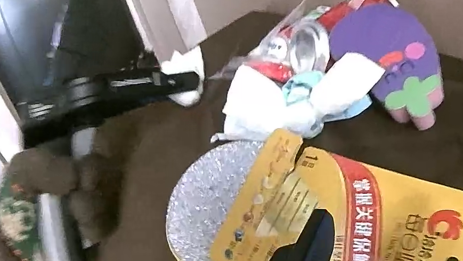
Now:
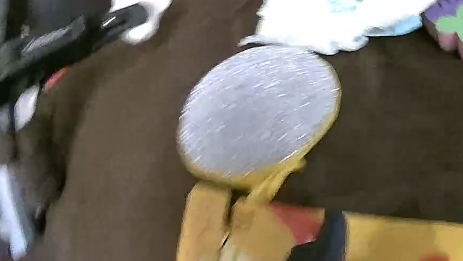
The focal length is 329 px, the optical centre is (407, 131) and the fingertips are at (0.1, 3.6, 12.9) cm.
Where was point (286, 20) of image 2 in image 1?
[247, 116]
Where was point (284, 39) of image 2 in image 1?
[248, 135]
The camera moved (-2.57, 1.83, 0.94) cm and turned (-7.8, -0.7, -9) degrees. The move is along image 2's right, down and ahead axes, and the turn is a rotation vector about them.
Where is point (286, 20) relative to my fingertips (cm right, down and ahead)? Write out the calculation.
In image 1: (247, 116)
Lens distortion: too large to triangulate
Depth ≈ 21.3 cm
Right of the camera ≈ -8.6 cm
Down from the camera ≈ -7.9 cm
From the fingertips = (right, down, depth) − fingertips = (-8.6, -7.9, 21.3) − (0.1, 3.6, 12.9) = (-8.7, -11.5, 8.4) cm
Would closing now pinch that exact spot? no
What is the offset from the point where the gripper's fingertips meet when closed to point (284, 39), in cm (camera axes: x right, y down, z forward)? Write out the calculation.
In image 1: (248, 135)
Lens distortion: too large to triangulate
Depth ≈ 21.1 cm
Right of the camera ≈ -8.6 cm
Down from the camera ≈ -6.4 cm
From the fingertips = (right, down, depth) − fingertips = (-8.6, -6.4, 21.1) − (0.1, 3.6, 12.9) = (-8.7, -10.0, 8.2) cm
Would closing now pinch that exact spot? no
